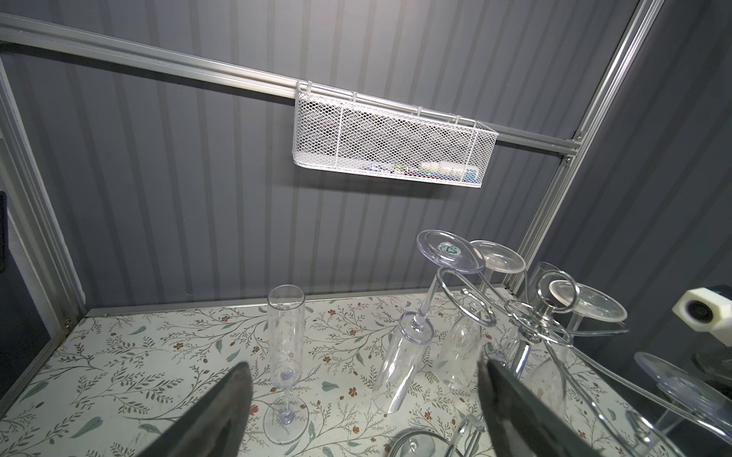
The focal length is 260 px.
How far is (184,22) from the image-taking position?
402 millimetres

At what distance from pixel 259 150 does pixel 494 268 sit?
0.463m

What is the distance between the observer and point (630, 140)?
0.630 meters

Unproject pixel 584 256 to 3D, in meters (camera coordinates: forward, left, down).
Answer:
(0.721, -0.614, 0.072)

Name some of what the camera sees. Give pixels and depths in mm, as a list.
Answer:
- upright flute (284, 341): 328 mm

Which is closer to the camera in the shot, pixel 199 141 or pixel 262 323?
pixel 199 141

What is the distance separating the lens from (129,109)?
1.403 feet

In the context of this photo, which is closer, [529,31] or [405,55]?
[405,55]

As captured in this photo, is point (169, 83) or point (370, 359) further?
point (370, 359)

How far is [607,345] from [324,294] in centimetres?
75.3

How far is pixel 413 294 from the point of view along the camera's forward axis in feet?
2.499

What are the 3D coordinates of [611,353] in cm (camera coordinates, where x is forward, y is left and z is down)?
(65.9, -63.2, 30.2)

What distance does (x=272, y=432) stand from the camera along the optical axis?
0.403m

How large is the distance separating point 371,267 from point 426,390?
0.316 meters

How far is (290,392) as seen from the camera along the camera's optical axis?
462mm

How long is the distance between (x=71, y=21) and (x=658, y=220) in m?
1.142

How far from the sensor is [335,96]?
489mm

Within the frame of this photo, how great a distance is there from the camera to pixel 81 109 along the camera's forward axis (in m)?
0.411
